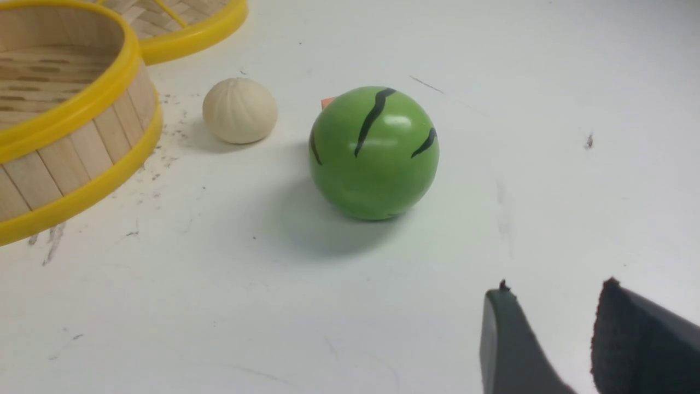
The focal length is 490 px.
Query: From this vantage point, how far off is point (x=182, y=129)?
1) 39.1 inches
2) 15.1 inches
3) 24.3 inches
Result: 2) 15.1 inches
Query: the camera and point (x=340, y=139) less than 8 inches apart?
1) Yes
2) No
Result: 2) No
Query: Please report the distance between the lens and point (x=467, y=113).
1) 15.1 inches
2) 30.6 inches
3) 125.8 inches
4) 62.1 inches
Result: 1) 15.1 inches
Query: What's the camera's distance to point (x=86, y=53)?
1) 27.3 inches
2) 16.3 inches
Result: 2) 16.3 inches
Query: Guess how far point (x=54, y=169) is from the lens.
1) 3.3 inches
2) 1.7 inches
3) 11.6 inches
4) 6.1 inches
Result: 3) 11.6 inches
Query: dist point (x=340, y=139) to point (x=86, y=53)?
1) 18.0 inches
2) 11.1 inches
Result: 2) 11.1 inches
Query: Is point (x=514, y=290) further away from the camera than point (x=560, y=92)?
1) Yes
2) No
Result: 2) No
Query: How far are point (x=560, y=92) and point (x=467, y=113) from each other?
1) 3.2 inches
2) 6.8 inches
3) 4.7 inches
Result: 1) 3.2 inches
